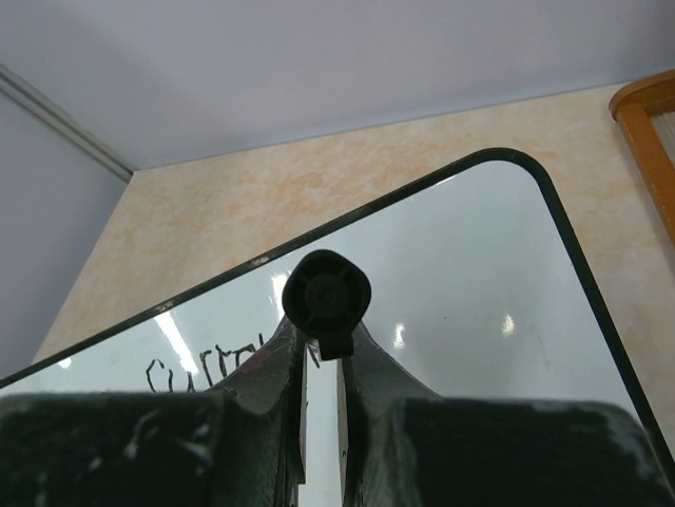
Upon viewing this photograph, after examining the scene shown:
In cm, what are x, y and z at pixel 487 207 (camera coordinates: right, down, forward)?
(6.8, -2.2, 18.6)

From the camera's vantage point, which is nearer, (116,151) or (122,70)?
(122,70)

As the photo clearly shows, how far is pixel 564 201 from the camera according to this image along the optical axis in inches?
15.16

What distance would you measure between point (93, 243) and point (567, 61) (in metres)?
0.840

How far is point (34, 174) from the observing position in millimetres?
724

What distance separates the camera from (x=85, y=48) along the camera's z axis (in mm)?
582

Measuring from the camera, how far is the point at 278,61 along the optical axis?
52.2 cm

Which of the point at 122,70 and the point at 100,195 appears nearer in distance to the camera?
the point at 122,70

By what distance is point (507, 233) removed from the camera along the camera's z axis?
18.5cm

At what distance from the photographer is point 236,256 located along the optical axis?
0.562 m

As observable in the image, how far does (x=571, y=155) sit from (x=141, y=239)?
2.088 ft

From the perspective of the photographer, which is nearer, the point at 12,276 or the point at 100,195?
the point at 12,276

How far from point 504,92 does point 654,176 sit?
203 millimetres

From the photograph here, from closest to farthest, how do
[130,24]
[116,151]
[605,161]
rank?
[605,161]
[130,24]
[116,151]

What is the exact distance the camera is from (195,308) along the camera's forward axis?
0.743ft

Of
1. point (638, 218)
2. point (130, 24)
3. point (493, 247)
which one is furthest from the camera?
point (130, 24)

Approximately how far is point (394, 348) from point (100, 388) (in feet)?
0.603

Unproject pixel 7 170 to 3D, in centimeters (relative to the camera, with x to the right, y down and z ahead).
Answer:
(-55.7, -14.6, 69.1)

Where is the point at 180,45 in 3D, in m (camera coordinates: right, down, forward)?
(-0.205, -0.277, 0.537)

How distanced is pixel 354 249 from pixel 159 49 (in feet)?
1.665

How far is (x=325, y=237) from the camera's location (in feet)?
0.691

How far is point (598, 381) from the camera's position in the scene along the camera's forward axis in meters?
0.185

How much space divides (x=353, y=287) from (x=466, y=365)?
142 mm
